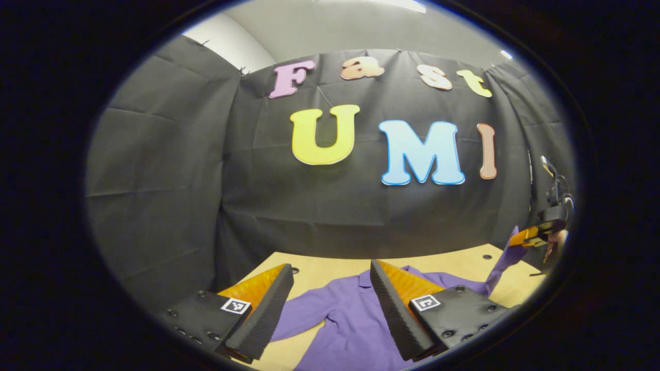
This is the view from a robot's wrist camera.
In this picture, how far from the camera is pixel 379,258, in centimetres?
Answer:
66.5
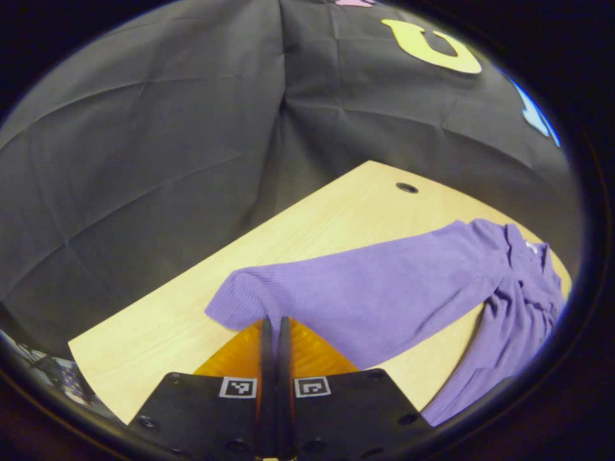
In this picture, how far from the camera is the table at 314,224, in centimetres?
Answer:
30.3
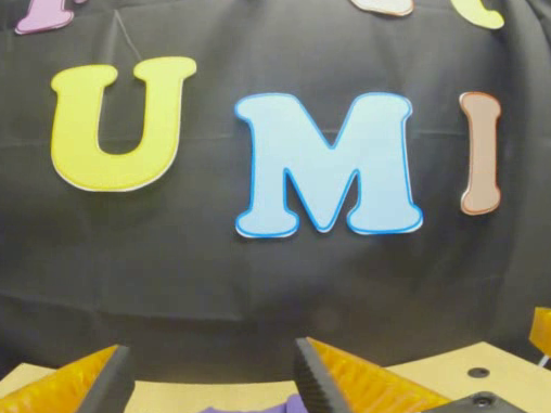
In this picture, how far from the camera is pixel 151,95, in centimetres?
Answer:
68.6
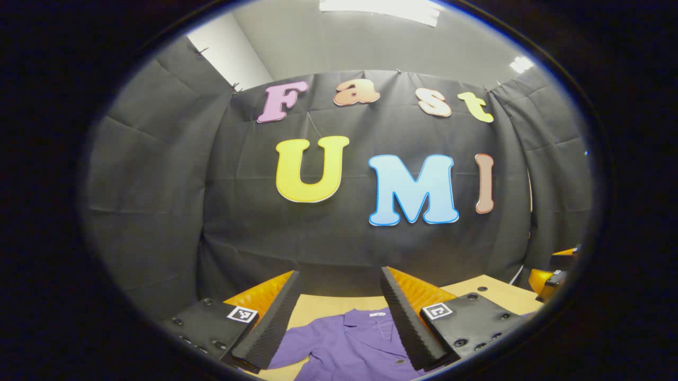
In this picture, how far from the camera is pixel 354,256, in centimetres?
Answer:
63.7
